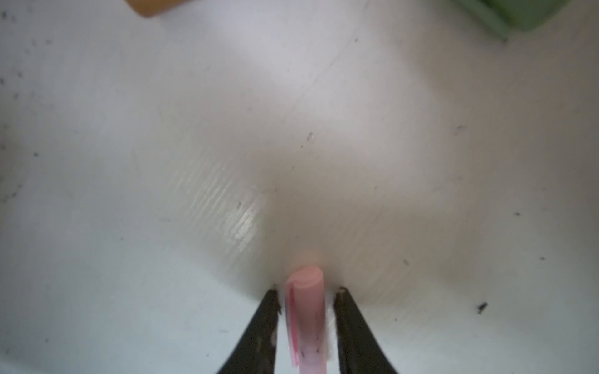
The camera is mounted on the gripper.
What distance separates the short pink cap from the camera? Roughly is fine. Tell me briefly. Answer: Around 4 inches.
